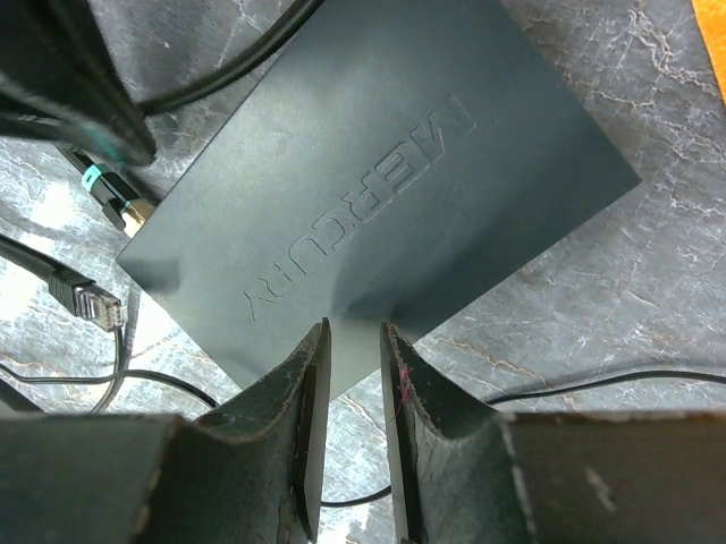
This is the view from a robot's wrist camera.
Question: is the point at (430,167) more distant from the lens than the loose network plug @ (93,302)
a) No
b) Yes
Answer: a) No

Question: Does the camera see the point at (543,334) from a shorter distance than the point at (297,510)?
a) No
b) Yes
Answer: a) No

Question: Checking: how far is the point at (36,51) from my camera right now?
a) 146 mm
b) 101 mm
Answer: b) 101 mm

